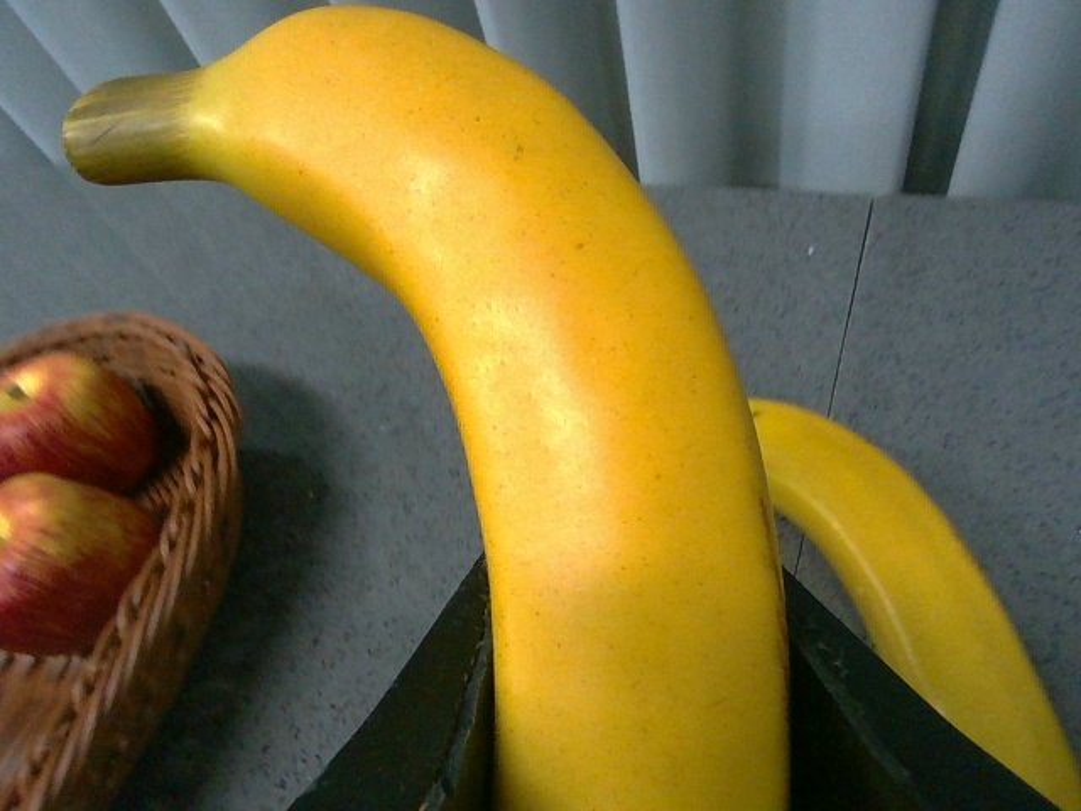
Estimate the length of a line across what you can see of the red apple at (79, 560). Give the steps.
Real span ≈ 6.5 cm
Edges: (79, 484), (79, 651)
Span in the image = 651 - 484 = 167 px
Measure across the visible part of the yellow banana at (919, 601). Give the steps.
Real span ≈ 3.8 cm
Edges: (872, 635), (975, 561)
Span in the image = √((975 - 872)² + (635 - 561)²) = 127 px
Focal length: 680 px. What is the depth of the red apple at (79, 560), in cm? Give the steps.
Depth = focal length × real span / span in the image = 680 × 6.5 / 167 = 26.5 cm
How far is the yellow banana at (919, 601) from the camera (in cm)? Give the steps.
Depth = focal length × real span / span in the image = 680 × 3.8 / 127 = 20.3 cm
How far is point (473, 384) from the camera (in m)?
0.075
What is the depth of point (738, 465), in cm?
7.2
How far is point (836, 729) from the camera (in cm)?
6.8
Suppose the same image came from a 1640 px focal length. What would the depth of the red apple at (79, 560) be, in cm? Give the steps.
Depth = focal length × real span / span in the image = 1640 × 6.5 / 167 = 63.8 cm
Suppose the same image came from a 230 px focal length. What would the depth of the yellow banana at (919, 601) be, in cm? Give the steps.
Depth = focal length × real span / span in the image = 230 × 3.8 / 127 = 6.9 cm
